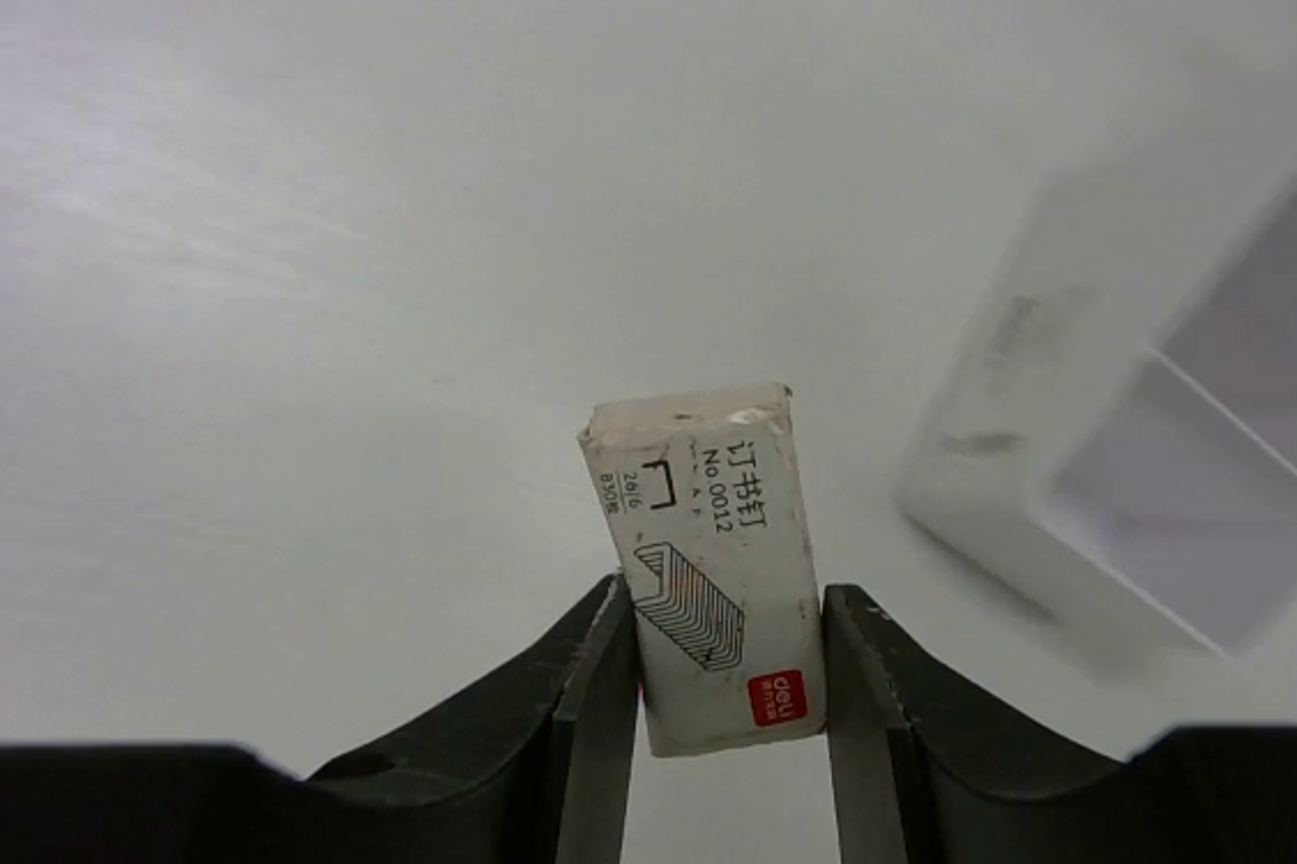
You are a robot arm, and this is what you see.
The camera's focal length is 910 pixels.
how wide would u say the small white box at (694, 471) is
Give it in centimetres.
2.6 centimetres
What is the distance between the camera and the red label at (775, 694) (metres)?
0.136 metres
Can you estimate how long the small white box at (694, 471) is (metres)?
0.054 metres
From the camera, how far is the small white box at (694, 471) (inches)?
4.9 inches
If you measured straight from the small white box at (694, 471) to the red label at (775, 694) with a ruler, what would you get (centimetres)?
3.8 centimetres
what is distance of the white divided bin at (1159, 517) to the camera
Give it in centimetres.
31.3 centimetres
